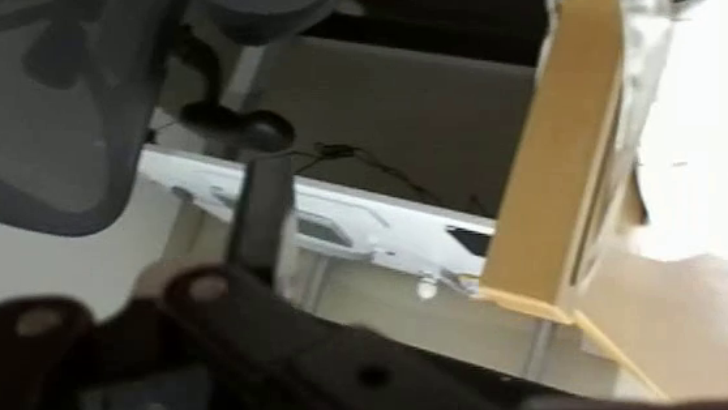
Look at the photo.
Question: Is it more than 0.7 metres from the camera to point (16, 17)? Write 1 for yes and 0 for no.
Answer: 1

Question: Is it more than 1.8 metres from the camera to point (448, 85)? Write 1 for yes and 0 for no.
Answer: 1

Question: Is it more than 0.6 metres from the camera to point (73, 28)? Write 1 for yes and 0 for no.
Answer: 1

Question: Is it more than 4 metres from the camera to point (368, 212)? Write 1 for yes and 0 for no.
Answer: 0

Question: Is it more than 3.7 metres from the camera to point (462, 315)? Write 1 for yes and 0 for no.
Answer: 0

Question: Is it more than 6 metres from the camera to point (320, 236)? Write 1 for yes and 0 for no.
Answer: 0

